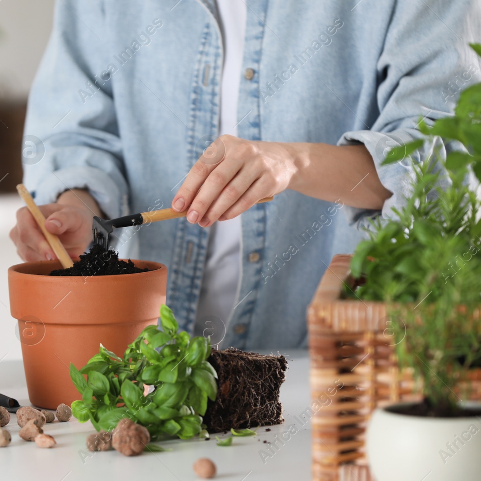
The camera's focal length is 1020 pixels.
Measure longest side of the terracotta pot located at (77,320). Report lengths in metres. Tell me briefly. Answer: Looks like 0.163 m.
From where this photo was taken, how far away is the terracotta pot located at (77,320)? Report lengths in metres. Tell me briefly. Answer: I'd say 0.984 m.
